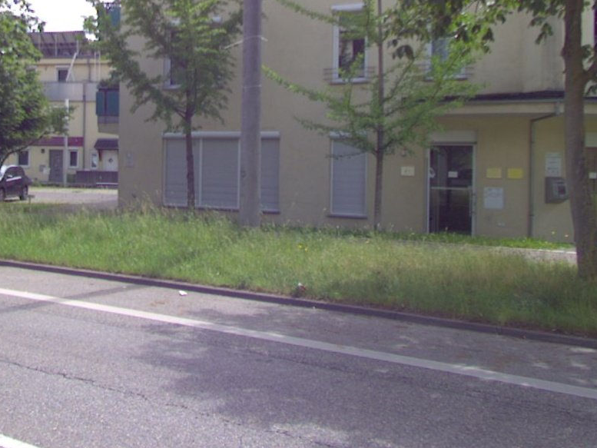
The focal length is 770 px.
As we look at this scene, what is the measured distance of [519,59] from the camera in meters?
18.1

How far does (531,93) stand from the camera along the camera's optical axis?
17.6 metres

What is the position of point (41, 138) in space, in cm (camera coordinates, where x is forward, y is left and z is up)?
(2445, 853, 271)

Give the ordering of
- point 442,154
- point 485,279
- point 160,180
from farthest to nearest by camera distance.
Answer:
point 160,180
point 442,154
point 485,279

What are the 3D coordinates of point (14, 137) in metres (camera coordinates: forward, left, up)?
(21.44, 8.31, 2.42)

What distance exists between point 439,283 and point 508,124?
10.1 metres

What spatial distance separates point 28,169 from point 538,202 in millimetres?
40378

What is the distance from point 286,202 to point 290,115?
217 centimetres

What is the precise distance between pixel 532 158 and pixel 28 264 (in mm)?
11783

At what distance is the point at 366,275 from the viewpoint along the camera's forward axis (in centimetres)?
928

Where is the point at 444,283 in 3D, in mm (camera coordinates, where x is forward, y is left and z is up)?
(9031, -1536, -605)

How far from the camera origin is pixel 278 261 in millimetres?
10093

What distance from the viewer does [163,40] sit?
56.0 feet

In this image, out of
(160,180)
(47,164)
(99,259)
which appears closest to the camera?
(99,259)

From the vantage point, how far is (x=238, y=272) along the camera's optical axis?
9651 millimetres

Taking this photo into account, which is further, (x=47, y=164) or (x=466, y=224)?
(x=47, y=164)

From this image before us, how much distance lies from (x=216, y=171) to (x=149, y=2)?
5.30 meters

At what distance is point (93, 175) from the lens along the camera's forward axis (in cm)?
4766

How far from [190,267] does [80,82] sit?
147ft

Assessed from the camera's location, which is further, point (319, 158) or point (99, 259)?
point (319, 158)

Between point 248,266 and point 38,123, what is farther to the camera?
point 38,123

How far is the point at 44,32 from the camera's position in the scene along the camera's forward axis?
1529cm

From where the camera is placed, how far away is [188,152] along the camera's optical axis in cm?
2122
